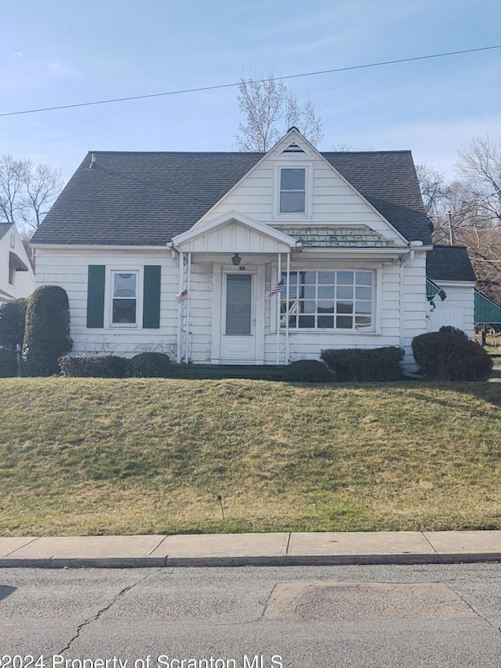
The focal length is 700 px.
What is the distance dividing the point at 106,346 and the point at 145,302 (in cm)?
155

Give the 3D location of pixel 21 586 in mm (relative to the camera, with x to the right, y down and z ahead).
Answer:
(-2312, 2546, 7024)

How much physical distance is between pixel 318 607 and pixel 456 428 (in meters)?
7.01

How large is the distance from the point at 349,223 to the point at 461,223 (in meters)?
39.5

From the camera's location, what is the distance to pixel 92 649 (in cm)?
507

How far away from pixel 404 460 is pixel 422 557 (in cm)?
369

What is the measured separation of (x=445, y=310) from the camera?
2476 cm

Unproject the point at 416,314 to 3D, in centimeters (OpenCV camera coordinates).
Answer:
(428, -50, 1794)

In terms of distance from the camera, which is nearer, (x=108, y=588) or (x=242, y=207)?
(x=108, y=588)

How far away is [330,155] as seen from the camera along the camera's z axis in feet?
72.2

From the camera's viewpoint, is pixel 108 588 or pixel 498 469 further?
pixel 498 469

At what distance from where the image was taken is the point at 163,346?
60.3 ft

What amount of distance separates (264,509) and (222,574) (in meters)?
2.40

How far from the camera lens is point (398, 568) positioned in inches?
292

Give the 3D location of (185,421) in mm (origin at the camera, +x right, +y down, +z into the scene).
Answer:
(-1192, 1599, 12731)

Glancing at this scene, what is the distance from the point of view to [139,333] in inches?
726

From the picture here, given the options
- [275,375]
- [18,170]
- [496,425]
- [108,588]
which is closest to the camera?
[108,588]

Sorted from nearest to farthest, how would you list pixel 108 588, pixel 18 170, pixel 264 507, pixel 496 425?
pixel 108 588 < pixel 264 507 < pixel 496 425 < pixel 18 170

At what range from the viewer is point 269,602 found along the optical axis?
20.4ft

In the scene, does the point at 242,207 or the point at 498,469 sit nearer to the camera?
the point at 498,469

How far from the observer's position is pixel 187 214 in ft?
65.1

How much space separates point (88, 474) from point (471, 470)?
603 cm

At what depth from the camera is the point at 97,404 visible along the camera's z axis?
532 inches
